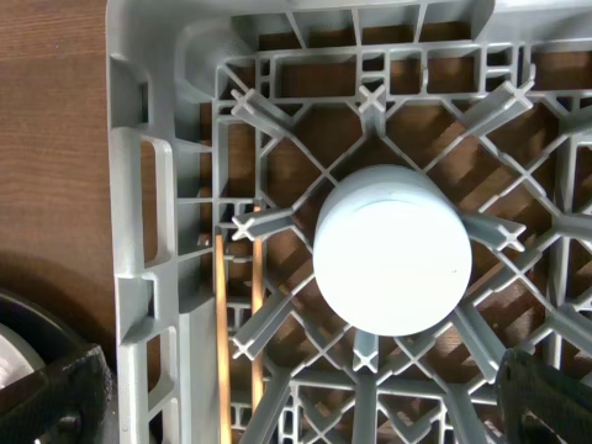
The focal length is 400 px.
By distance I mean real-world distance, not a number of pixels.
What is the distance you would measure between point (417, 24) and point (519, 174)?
0.096 metres

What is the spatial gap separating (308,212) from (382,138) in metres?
0.063

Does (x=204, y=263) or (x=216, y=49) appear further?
(x=204, y=263)

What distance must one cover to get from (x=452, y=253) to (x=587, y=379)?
15.7 cm

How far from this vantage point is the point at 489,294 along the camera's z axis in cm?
22.4

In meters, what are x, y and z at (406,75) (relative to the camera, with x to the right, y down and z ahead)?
(0.065, -0.086, 0.236)

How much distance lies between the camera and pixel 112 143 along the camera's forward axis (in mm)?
172

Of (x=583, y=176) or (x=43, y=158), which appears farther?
(x=43, y=158)

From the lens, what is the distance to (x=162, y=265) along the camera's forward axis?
19.9 centimetres

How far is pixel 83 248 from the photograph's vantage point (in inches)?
11.81

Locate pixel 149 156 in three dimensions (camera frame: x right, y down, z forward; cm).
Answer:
(-10.3, -4.7, 28.2)

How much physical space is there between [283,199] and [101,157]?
141mm

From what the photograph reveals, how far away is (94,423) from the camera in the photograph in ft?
0.296

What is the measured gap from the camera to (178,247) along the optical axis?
0.713ft

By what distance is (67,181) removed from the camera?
0.979ft

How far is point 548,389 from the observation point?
76mm

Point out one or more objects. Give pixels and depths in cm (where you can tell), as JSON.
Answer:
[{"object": "light blue cup", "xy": [391, 250], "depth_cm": 14.3}, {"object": "grey rack", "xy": [146, 185]}]

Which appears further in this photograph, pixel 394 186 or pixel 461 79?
pixel 461 79
